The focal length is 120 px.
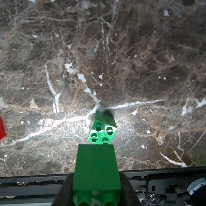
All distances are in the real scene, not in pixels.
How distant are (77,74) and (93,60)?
30mm

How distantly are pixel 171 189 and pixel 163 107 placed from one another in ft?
0.46

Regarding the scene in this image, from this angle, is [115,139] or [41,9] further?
[115,139]

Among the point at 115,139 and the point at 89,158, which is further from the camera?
the point at 115,139

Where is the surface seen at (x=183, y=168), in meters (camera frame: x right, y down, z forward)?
(0.133, 0.101, 0.208)

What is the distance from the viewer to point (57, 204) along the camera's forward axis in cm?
5.9

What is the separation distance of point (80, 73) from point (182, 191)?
258 millimetres

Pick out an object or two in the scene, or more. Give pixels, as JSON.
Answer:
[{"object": "green brick", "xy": [96, 168]}]

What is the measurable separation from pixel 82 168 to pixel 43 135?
0.462 feet

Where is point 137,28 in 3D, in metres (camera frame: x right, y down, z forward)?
(0.047, -0.094, 0.172)

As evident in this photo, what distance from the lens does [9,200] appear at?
22.6cm

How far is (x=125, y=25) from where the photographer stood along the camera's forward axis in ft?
0.56

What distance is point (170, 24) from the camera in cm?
17.3

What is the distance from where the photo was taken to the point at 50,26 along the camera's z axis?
0.17 m

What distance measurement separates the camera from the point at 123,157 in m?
0.21

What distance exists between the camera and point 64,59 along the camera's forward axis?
0.577 feet

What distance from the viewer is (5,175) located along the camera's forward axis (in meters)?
0.21

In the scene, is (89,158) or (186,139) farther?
(186,139)
